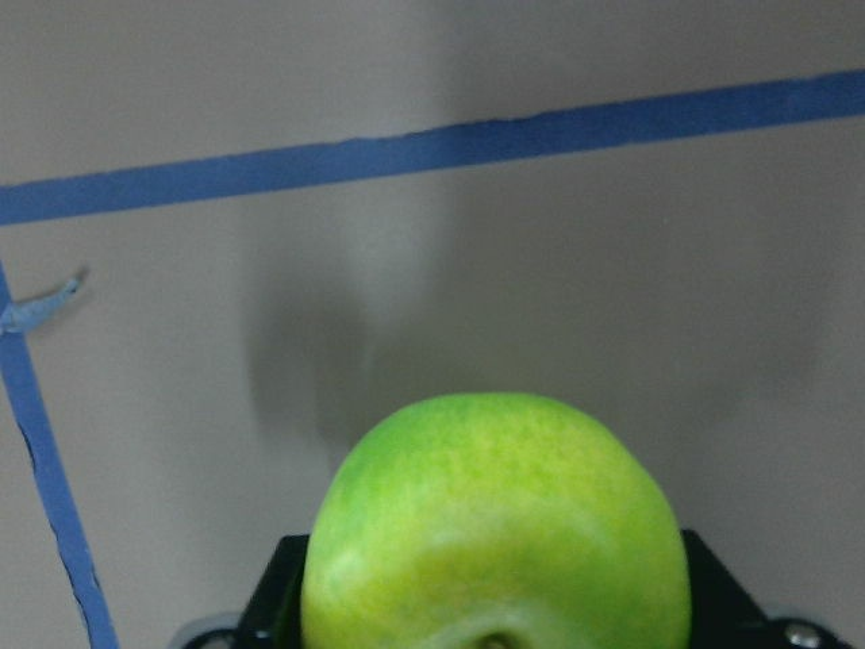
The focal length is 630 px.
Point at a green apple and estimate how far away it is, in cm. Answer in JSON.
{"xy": [488, 521], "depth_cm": 10.8}
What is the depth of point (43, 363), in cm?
17.1
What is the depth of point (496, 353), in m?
0.162
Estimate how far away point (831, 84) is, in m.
0.139
